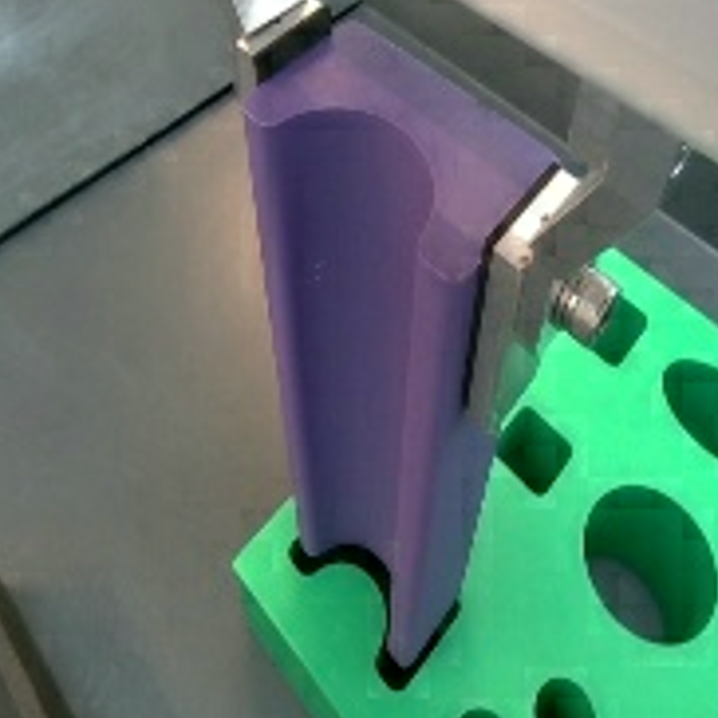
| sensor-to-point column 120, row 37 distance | 17.4 in |
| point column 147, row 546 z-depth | 11.7 in |
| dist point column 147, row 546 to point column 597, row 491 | 8.3 in |
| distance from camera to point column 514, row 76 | 18.3 in |
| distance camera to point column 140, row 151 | 17.5 in |
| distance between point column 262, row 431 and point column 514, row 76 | 11.2 in |
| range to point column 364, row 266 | 5.9 in |
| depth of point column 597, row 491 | 10.2 in |
